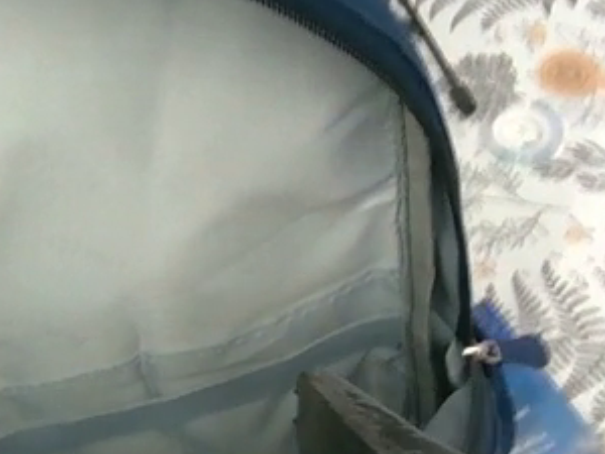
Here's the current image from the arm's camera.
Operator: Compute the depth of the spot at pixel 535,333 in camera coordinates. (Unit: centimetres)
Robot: The camera is 56.9 cm from the spot at pixel 535,333.
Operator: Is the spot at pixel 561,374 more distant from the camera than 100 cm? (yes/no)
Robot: No.
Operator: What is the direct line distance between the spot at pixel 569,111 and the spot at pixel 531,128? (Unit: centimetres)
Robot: Roughly 2.8 cm in a straight line.
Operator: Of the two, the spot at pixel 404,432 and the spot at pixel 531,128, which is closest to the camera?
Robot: the spot at pixel 404,432
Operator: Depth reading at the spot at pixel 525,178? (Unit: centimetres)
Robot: 62.4 cm from the camera.
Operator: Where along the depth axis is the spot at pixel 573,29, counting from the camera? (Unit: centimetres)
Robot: Approximately 68.2 cm.
